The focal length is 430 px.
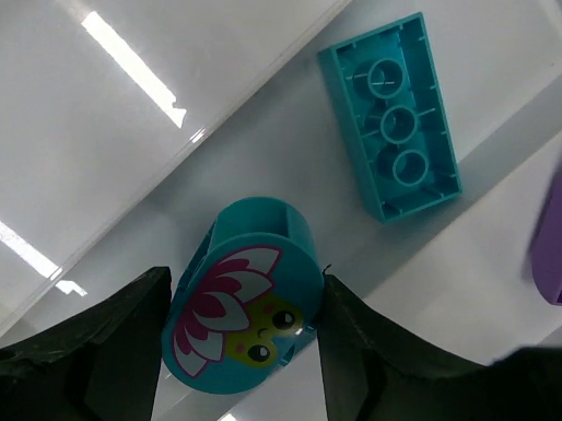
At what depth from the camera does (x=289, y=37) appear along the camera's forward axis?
15.9cm

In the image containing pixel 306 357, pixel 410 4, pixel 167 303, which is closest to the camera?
pixel 167 303

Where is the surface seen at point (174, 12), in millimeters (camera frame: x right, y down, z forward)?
(-37, -69, 151)

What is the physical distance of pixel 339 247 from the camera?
18.2 centimetres

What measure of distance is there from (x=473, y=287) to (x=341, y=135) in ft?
0.312

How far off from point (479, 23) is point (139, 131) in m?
0.134

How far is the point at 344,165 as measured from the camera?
0.174 meters

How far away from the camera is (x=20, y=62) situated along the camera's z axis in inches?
5.81

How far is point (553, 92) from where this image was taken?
172 millimetres

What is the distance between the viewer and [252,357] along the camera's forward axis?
0.414 ft

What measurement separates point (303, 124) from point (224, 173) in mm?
36

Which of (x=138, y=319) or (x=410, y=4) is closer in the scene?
(x=138, y=319)

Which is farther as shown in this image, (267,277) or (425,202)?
(425,202)

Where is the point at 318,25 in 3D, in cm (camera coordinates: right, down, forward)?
(1.3, -6.7, 15.9)

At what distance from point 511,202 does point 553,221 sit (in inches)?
0.70

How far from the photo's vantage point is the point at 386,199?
0.538ft

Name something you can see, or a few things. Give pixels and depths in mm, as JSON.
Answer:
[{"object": "upturned teal brick", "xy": [401, 118], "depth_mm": 155}]

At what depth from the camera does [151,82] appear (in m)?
0.155
